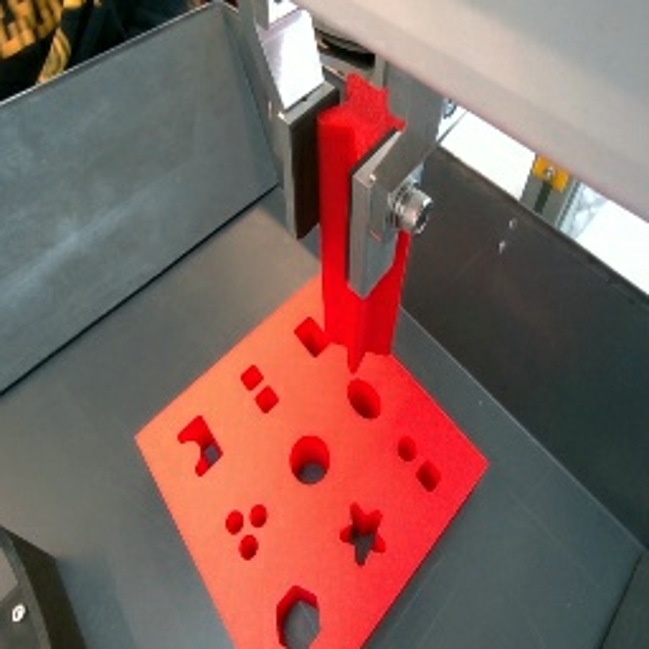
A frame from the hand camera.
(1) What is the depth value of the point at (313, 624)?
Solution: 0.331 m from the camera.
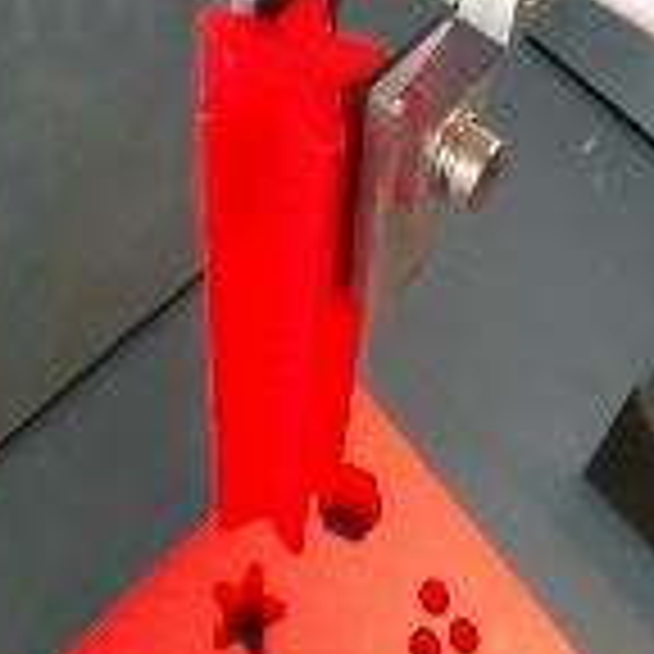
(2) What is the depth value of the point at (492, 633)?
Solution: 0.347 m from the camera.
